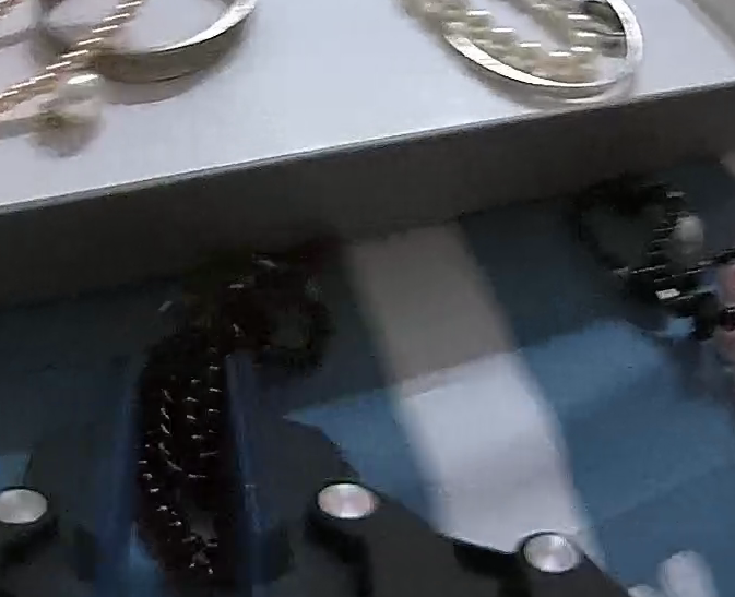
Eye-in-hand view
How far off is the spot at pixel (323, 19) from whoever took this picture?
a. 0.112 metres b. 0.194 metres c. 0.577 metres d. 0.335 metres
b
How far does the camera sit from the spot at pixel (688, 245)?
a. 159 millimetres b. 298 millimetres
a
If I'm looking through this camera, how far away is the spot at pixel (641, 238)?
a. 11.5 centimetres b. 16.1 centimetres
b
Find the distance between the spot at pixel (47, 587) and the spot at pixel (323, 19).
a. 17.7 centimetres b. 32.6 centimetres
a
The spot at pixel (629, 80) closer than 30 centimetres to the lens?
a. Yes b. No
a
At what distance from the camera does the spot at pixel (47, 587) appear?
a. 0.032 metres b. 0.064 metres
b
